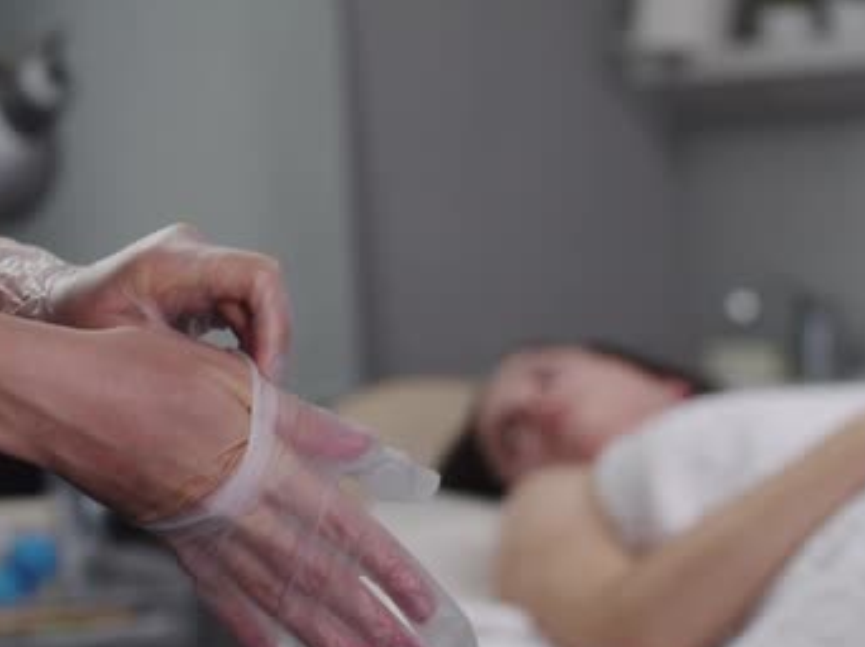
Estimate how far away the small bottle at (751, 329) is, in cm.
322.3
